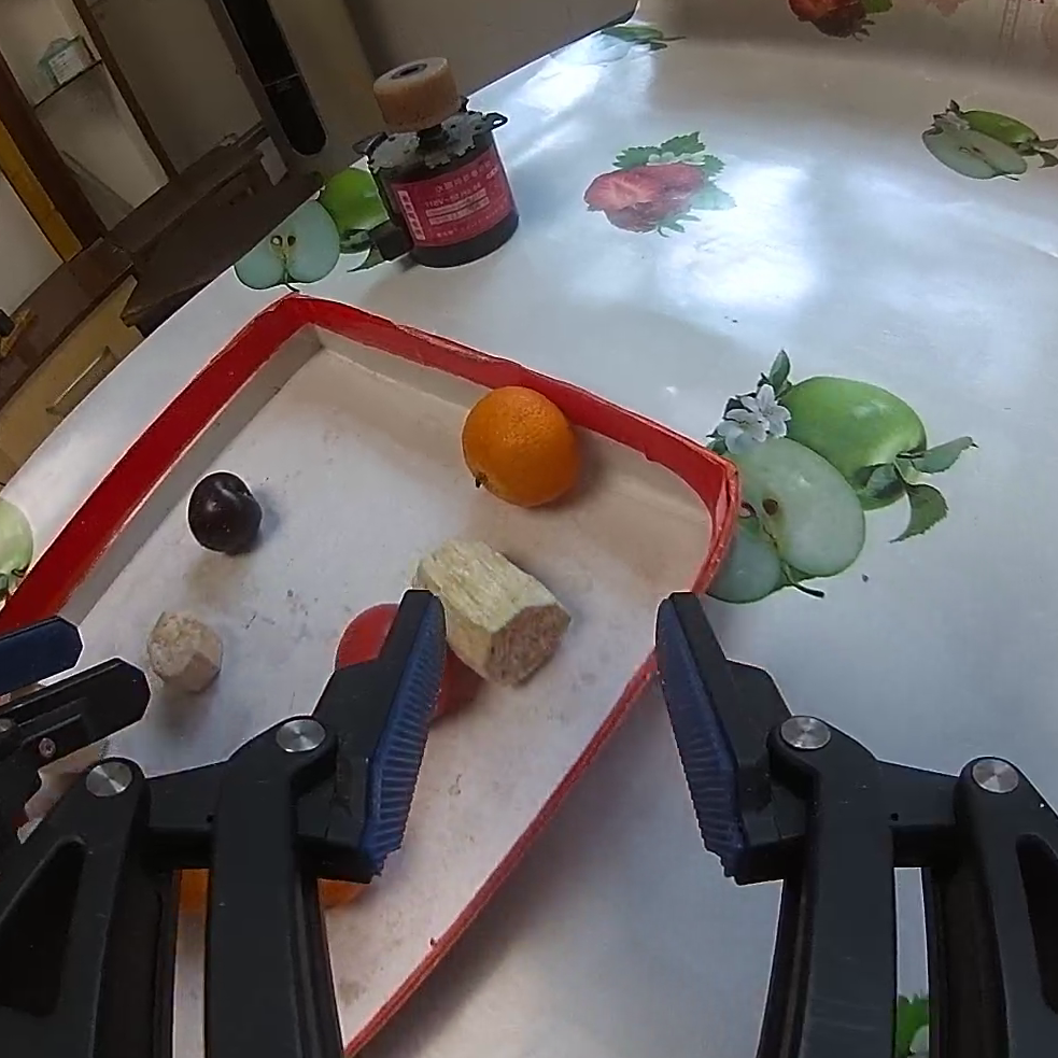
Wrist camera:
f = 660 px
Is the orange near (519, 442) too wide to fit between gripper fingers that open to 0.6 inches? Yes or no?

yes

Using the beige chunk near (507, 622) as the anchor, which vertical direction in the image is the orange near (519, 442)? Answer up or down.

up

